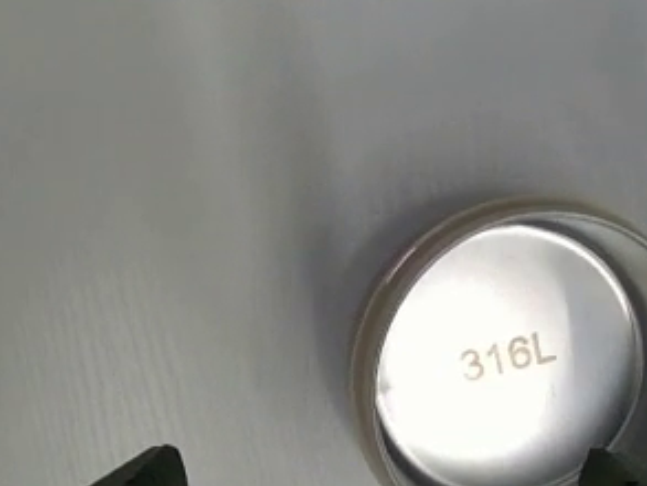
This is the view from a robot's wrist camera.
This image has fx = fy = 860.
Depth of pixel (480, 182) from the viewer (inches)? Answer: 11.9 in
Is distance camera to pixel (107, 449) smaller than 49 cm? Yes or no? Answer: yes
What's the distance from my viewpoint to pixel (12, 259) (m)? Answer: 0.298 m
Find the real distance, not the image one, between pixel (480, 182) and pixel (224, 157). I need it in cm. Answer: 8.8 cm
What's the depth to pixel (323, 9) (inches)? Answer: 11.8 in
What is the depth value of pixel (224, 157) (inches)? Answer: 11.8 in
